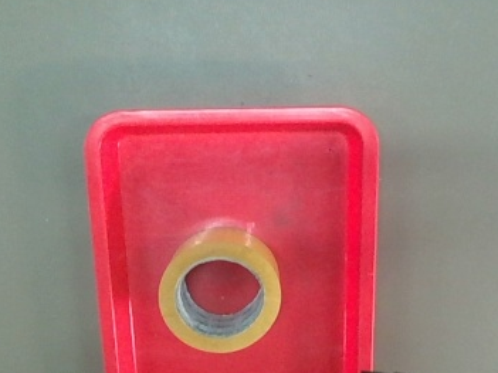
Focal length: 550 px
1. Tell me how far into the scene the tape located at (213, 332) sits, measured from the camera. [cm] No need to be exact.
52
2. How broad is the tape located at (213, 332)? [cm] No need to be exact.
11
